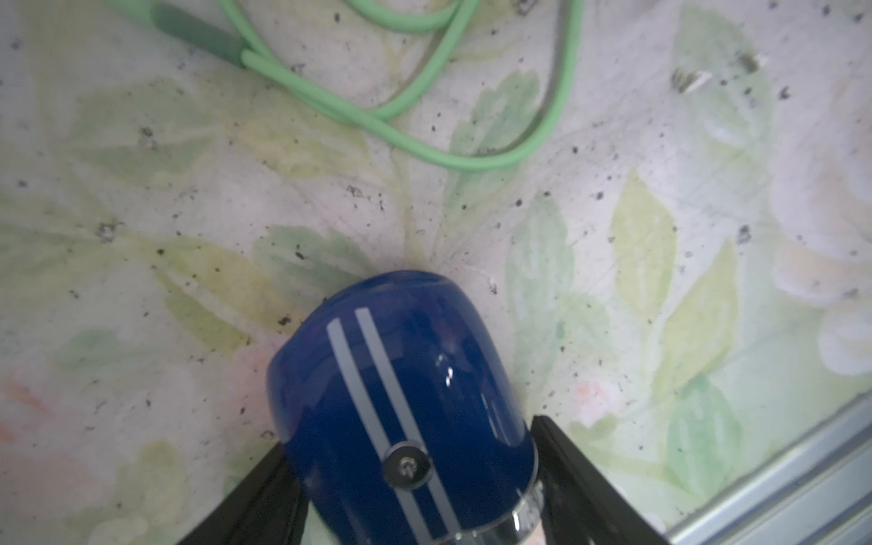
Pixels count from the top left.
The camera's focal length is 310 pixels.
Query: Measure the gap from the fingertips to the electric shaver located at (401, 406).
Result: Something like 3.8 centimeters.
